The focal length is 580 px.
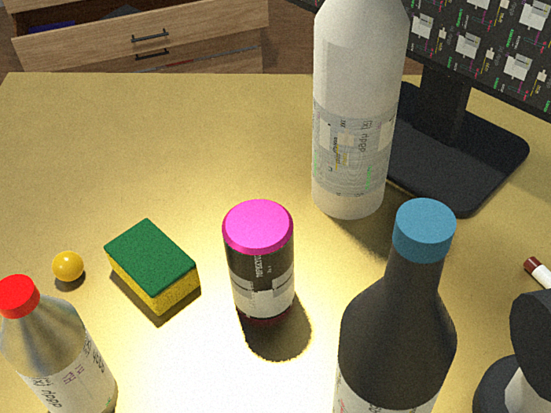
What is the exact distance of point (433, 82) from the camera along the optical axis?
2.314 feet

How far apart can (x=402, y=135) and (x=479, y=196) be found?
13.4 cm

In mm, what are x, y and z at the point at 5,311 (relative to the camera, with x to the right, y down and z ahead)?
(-188, 73, 407)

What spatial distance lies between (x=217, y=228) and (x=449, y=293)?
270mm

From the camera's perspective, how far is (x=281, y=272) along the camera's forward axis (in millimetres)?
545

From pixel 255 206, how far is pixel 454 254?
0.814 ft

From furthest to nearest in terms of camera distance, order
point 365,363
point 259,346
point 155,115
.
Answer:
point 155,115
point 259,346
point 365,363

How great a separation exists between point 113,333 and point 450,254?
37.3cm

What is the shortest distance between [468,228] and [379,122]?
0.185 metres

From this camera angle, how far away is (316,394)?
54.7cm

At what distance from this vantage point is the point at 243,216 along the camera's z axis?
53.6cm

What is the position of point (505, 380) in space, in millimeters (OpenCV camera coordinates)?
(204, 154, 514)

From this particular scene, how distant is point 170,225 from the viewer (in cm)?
69.1

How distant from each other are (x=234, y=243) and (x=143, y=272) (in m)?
0.133

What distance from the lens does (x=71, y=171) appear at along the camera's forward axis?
2.483ft

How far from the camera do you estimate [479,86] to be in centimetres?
65.0

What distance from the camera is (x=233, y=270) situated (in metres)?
0.549

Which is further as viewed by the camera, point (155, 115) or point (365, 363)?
point (155, 115)

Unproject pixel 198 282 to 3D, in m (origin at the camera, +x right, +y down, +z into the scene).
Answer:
(-0.083, 0.082, 0.626)

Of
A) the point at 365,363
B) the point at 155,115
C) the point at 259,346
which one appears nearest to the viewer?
the point at 365,363

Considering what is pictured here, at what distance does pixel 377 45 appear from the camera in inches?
20.14
